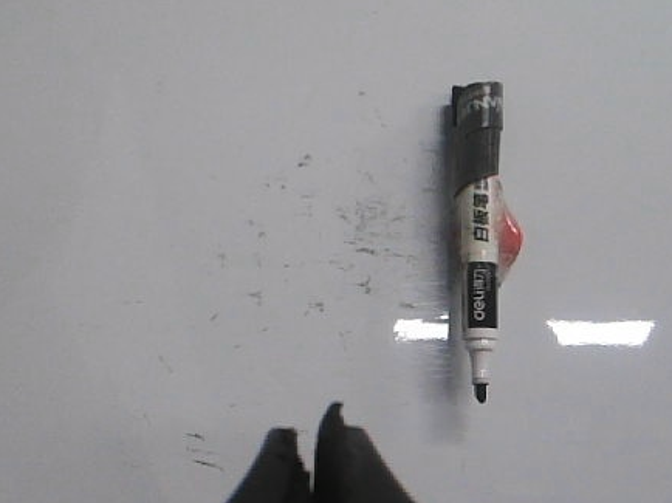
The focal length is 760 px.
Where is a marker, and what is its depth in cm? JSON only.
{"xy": [482, 212], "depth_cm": 32.1}
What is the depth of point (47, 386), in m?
0.342
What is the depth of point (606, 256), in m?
0.344
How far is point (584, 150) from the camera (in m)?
0.349
